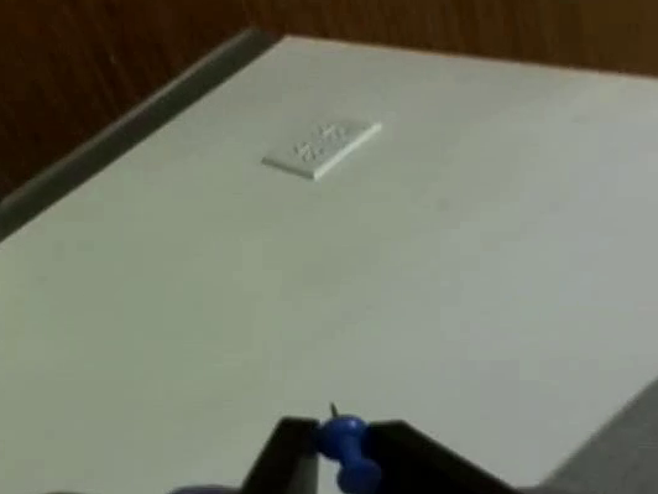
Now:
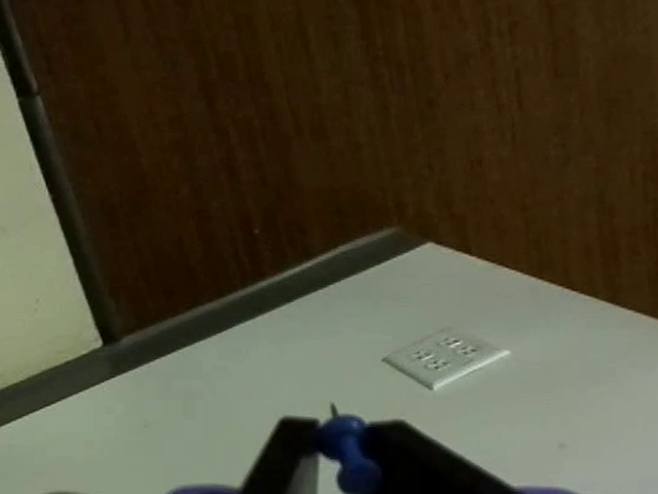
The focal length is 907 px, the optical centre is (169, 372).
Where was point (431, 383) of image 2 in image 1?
[311, 173]
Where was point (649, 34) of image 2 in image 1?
out of view
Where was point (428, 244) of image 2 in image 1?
[287, 37]
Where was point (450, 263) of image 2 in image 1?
[311, 52]
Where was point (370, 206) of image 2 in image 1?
[222, 10]
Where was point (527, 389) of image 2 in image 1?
[404, 157]
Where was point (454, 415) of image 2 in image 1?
[339, 198]
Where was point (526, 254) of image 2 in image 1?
[385, 30]
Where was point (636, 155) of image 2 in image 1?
out of view
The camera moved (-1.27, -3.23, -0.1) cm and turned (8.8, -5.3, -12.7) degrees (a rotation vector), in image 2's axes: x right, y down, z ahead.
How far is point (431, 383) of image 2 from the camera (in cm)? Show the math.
In image 1: (311, 173)
Lens distortion: small
Without the rotation = (311, 173) rotated by (-8.8, 5.3, 12.7) degrees = (420, 357)
Disparity in y = 357 - 383 = -26 px
Pixels from centre = 357 - 372 = -15 px
Depth = (focal length * move down - pixels from centre * move ahead) / disparity = (907 * (-3.23) - (-15) * (-0.1)) / (-26) = (-2929.61 - 1.5) / (-26) = -2931.11 / (-26) = 112.7 cm
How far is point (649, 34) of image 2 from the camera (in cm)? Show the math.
In image 1: out of view, so can't triangulate
Estimated depth ≈ 171.8 cm
